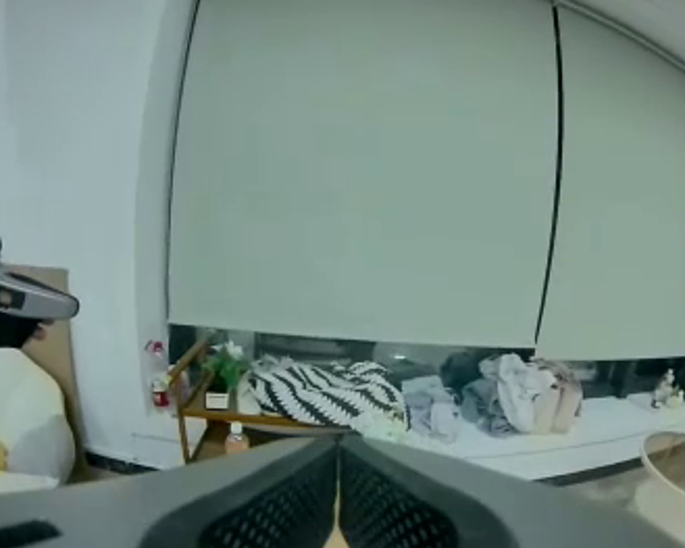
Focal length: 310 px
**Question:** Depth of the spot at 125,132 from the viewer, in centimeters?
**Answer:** Approximately 106.7 cm.

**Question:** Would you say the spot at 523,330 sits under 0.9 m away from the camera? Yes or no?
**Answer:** no

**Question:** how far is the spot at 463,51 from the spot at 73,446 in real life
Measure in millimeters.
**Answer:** It's about 2475 mm.

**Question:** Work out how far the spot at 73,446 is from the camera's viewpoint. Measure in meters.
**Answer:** Its depth is about 1.014 m.

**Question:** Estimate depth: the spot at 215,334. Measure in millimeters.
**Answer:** Approximately 1365 mm.

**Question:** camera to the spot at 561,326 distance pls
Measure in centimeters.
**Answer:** Somewhere near 137.9 cm.

